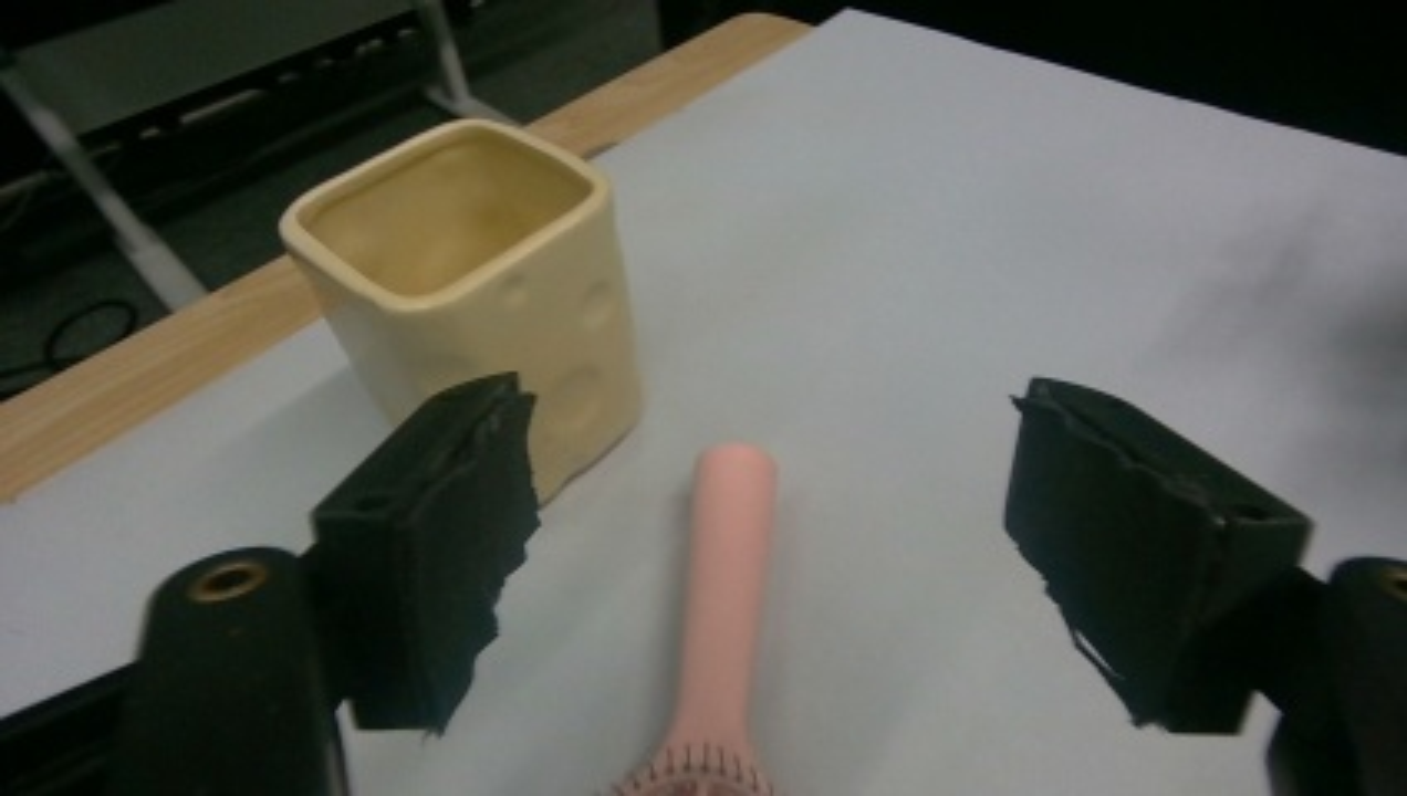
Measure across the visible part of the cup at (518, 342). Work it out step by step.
Actual size ≈ 12.9 cm
Edges: (408, 143), (587, 465)
Apparent size = √((587 - 408)² + (465 - 143)²) = 368 px
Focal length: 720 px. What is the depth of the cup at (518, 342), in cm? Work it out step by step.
Distance from the camera = focal length · actual size / apparent size = 720 · 12.9 / 368 = 25.2 cm
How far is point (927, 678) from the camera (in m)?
0.23
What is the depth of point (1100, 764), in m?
0.21
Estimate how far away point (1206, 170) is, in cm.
39.7
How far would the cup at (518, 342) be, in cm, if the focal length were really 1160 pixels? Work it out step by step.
Distance from the camera = focal length · actual size / apparent size = 1160 · 12.9 / 368 = 40.7 cm
